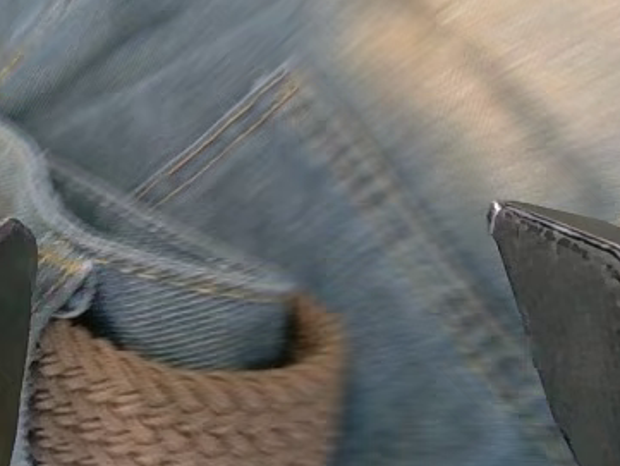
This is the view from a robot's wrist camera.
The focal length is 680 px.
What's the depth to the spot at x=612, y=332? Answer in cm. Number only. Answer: 8.0
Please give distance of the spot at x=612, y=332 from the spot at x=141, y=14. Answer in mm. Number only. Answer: 143
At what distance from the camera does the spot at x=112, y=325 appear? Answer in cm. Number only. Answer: 10.8
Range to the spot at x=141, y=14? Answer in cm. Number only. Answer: 17.6
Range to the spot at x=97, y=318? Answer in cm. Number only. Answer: 10.8
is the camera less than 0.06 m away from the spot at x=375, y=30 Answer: No.
